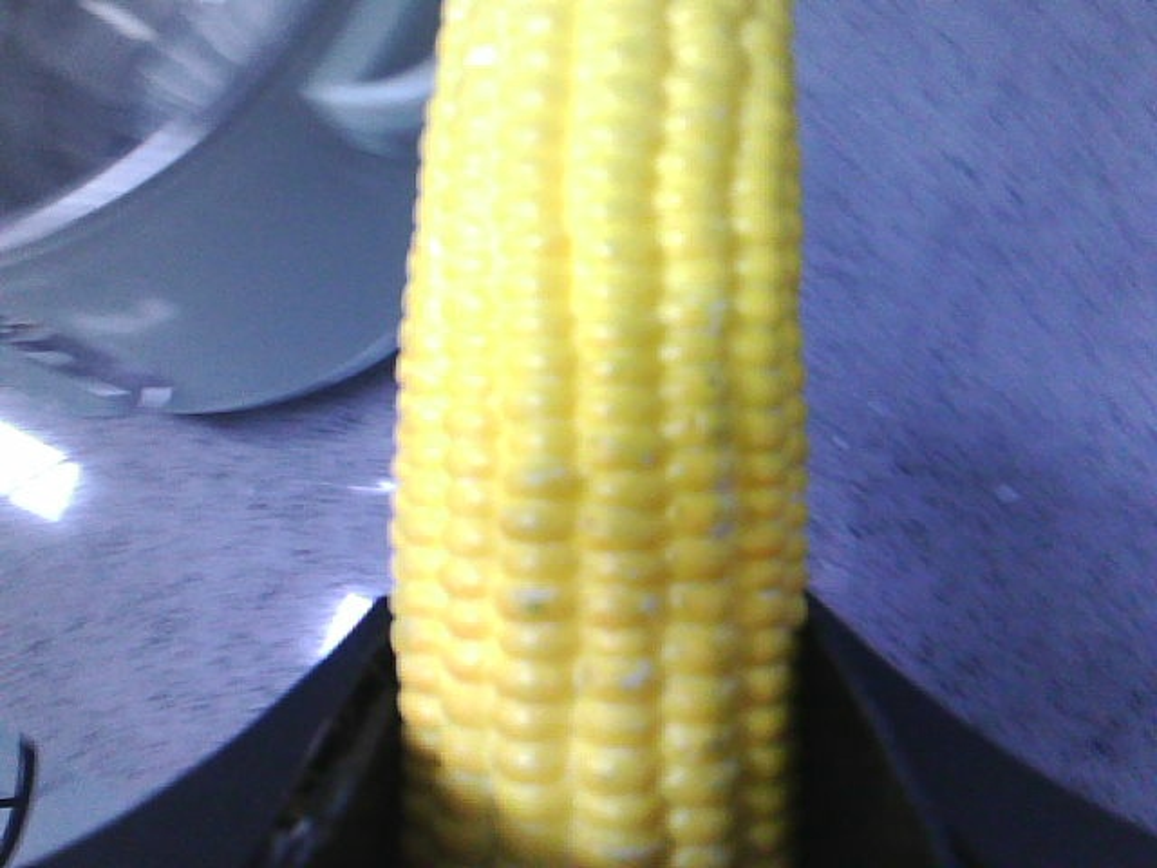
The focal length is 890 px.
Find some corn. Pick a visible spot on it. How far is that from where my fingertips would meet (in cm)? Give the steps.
Where the fingertips would meet: at (595, 657), depth ≈ 11.7 cm
Corn: at (606, 416), depth ≈ 8.1 cm
Ahead = object depth − fingertip depth = 8.1 − 11.7 = -3.6 cm
Right of the fingertips ≈ 0.0 cm
Down from the fingertips ≈ -3.2 cm
Total distance = √(ahead² + right² + down²) = √((-3.6)² + 0.0² + (-3.2)²) = 4.8 cm
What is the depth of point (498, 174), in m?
0.084
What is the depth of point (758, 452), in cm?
8.7
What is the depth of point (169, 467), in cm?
33.3
